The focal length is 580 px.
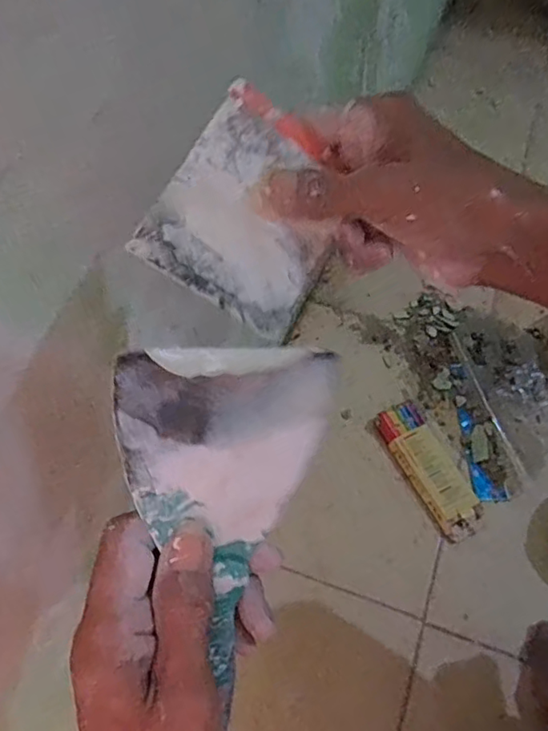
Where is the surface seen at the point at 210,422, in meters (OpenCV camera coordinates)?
(-0.025, 0.022, 0.228)

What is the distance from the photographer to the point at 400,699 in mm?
617

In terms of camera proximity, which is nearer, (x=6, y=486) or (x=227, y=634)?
(x=227, y=634)

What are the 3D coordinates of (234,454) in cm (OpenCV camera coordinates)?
(-1.6, 3.7, 23.9)

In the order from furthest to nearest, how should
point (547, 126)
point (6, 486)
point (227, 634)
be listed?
point (547, 126) > point (6, 486) > point (227, 634)

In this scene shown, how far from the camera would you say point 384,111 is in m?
0.267

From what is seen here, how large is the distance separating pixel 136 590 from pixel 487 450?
2.071ft

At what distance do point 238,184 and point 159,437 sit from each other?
12.9cm

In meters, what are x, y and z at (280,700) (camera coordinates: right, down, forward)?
(0.007, 0.354, 0.613)

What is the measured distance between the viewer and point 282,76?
618 mm

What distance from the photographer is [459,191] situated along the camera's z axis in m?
0.255

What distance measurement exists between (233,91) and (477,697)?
2.071 feet

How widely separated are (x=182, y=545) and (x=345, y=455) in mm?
555

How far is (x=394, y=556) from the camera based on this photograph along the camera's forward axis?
70.0 cm

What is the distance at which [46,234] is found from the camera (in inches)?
11.81

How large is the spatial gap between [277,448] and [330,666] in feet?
1.606

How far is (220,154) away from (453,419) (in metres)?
0.602

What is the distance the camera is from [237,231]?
270 mm

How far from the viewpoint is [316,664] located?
638mm

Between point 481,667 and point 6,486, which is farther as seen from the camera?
point 481,667

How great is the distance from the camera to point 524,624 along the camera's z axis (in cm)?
64.9

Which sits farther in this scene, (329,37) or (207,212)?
(329,37)

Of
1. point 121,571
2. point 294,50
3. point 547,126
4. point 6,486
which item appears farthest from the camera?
point 294,50
